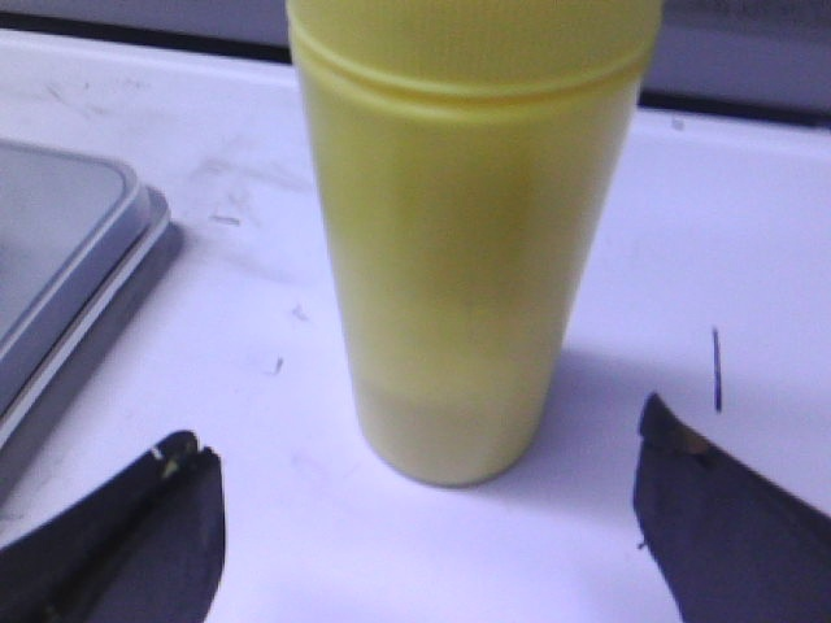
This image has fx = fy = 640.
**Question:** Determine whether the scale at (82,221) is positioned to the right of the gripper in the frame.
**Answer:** no

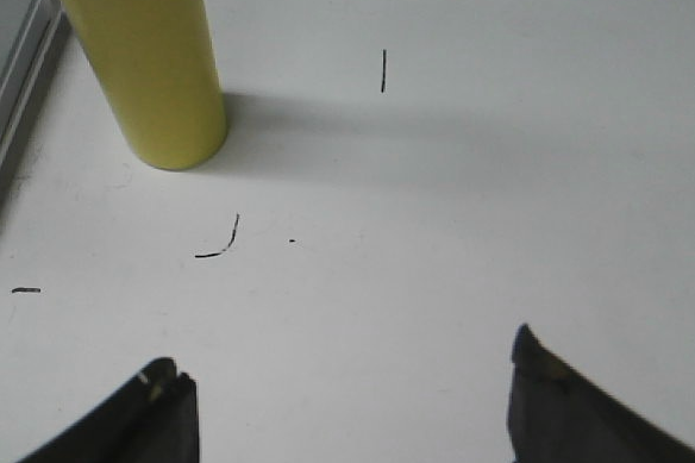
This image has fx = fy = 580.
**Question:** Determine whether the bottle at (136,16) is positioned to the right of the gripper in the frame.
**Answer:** no

